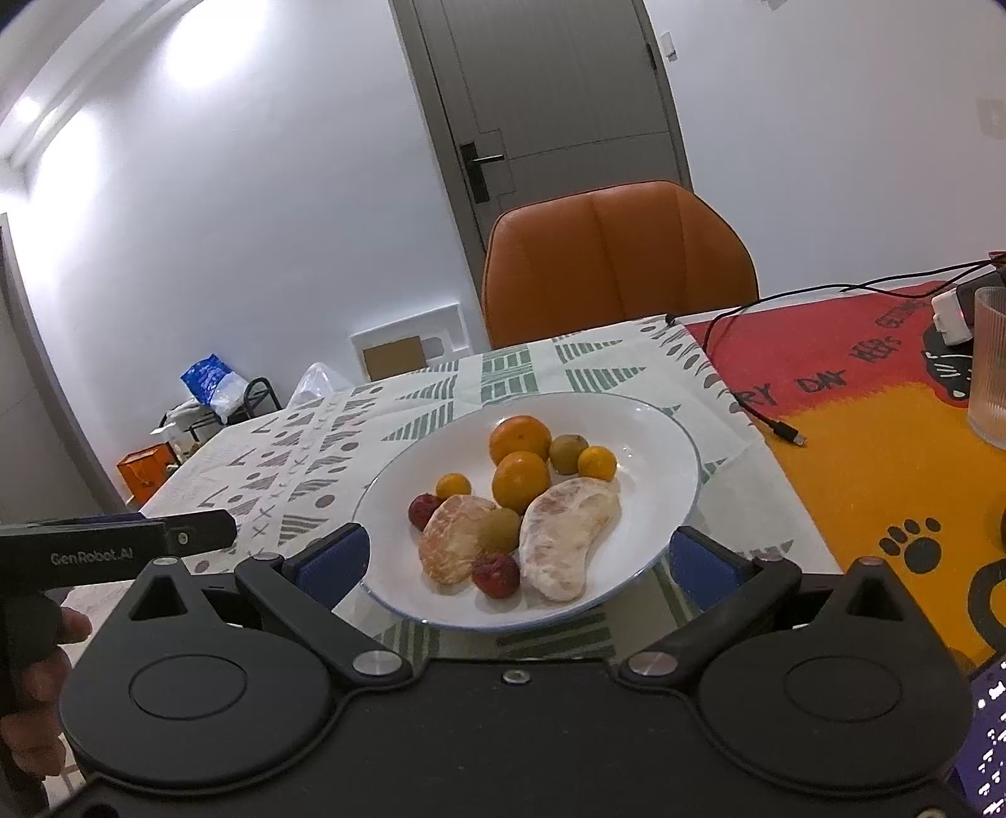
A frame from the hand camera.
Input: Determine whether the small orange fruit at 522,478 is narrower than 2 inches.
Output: yep
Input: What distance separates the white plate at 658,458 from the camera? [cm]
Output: 26.7 centimeters
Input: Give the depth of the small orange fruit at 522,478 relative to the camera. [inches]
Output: 10.8 inches
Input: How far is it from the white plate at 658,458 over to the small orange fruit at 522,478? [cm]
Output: 8.1 centimeters
